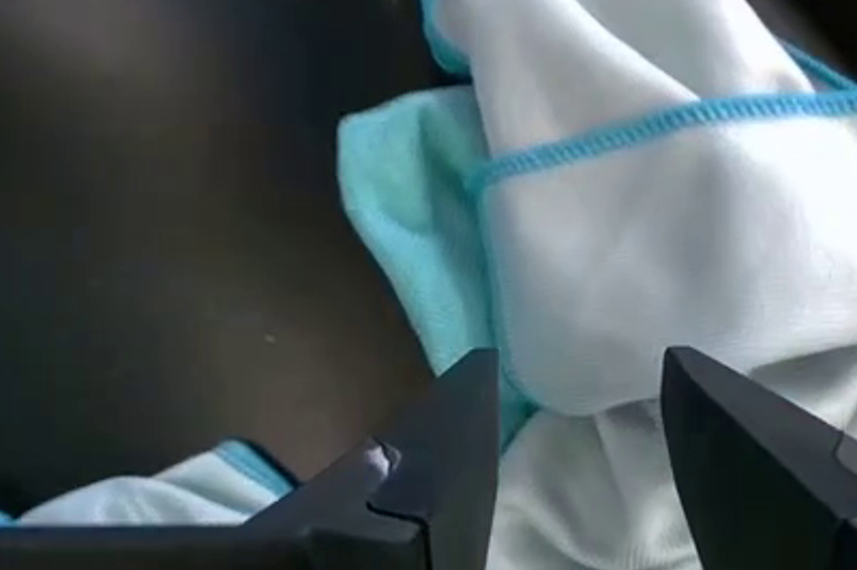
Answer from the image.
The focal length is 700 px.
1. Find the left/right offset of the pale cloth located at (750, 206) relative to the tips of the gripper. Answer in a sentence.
The off-center distance of the pale cloth located at (750, 206) from the gripper centerline is 4 cm right.
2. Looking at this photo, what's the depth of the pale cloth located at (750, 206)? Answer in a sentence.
The distance from the camera to the pale cloth located at (750, 206) is 15 cm.
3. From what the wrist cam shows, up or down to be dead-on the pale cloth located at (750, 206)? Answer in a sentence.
Per the wrist feed, pointing the jaws at the pale cloth located at (750, 206) needs a move up.
